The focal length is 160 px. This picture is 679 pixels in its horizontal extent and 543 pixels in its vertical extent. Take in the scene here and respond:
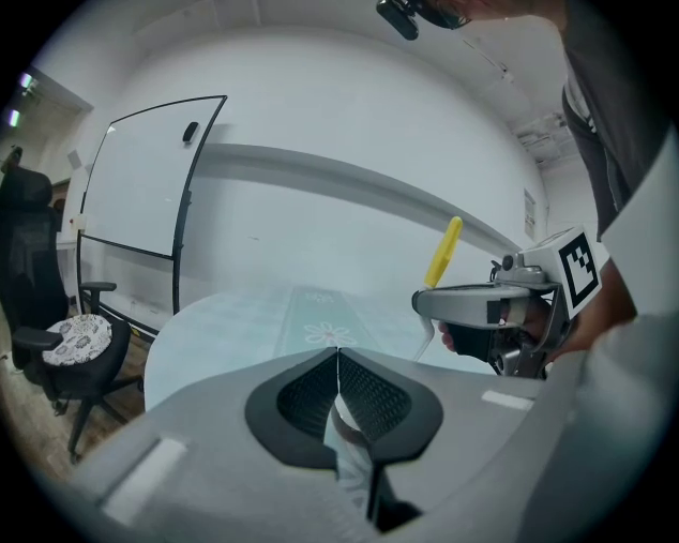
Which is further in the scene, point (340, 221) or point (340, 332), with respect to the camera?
point (340, 221)

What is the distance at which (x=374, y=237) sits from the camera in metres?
1.143

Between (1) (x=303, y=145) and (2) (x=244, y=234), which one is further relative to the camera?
(2) (x=244, y=234)

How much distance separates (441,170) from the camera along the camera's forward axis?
3.300ft

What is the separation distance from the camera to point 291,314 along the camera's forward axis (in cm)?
56.7

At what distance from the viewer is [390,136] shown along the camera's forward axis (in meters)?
0.903

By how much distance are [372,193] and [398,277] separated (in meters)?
0.675

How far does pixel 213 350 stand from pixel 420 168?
1427 millimetres

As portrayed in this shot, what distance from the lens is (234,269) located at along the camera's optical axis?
97.5 centimetres

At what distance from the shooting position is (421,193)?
1043 millimetres

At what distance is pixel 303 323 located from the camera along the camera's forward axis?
20.19 inches

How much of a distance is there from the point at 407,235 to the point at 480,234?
3.240 ft

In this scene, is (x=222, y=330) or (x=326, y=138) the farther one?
(x=326, y=138)

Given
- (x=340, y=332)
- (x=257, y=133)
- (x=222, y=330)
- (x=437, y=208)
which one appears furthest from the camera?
(x=437, y=208)

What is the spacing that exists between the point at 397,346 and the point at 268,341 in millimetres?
389

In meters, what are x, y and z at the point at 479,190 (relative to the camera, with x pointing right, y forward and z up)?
(1.273, 1.102, 0.738)

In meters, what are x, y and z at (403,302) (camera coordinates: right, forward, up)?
(0.517, 1.251, -0.254)

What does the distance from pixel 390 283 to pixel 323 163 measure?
3.197ft

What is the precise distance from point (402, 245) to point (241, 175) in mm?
1283

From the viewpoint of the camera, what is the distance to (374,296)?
1.192 metres

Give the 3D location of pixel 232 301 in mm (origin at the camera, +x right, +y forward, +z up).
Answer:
(-394, 530, -112)

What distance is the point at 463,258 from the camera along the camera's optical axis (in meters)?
1.347

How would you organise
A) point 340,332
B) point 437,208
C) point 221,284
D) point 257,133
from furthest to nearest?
point 437,208
point 221,284
point 257,133
point 340,332
